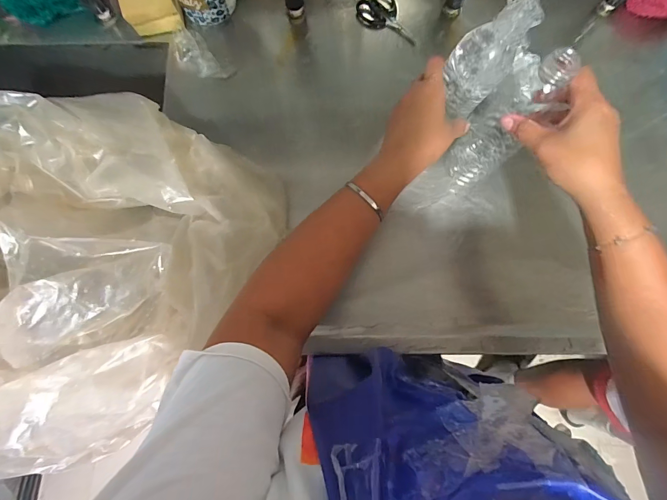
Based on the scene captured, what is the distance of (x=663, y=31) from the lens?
543 mm

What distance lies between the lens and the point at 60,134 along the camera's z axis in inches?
15.78

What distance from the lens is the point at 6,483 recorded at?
112.4 centimetres

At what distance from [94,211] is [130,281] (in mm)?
134

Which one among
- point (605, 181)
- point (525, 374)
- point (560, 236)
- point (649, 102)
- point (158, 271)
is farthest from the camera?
point (525, 374)

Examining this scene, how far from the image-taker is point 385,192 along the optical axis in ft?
1.109

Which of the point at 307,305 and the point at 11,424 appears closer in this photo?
the point at 307,305

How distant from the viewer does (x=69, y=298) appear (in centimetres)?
37.2

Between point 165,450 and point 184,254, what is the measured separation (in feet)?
0.886

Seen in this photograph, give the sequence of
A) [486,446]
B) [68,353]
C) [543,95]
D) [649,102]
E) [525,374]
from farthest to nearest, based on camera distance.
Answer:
[525,374] → [649,102] → [68,353] → [543,95] → [486,446]

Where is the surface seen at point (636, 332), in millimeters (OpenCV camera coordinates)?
(258, 70, 297)

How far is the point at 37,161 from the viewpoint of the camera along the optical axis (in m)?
0.395

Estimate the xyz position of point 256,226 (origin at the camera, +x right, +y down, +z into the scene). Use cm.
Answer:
(-8.8, -2.6, 39.7)

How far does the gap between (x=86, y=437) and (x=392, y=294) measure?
1.262 ft

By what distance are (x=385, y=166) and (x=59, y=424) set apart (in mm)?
428

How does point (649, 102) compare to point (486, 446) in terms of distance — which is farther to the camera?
point (649, 102)

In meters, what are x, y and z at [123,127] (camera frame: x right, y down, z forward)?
(-0.239, -0.140, 0.395)

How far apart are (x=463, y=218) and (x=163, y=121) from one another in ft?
1.403

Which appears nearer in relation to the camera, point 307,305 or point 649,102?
point 307,305

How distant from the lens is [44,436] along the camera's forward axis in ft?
1.229

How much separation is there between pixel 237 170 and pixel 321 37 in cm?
29.6

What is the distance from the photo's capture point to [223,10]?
544mm

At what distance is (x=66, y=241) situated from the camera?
1.277ft
